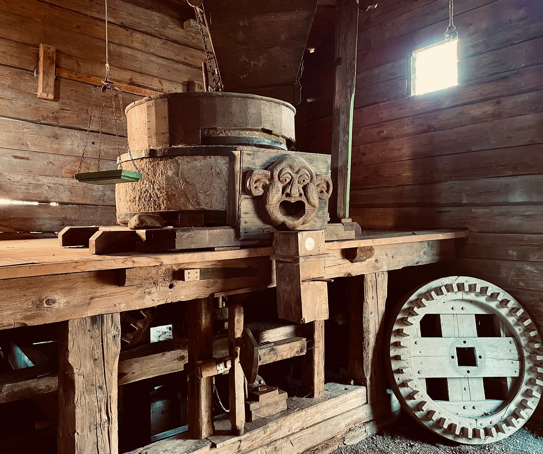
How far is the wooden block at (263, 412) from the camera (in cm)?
276.0
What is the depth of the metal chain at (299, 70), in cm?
374.8
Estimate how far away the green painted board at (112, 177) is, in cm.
211.9
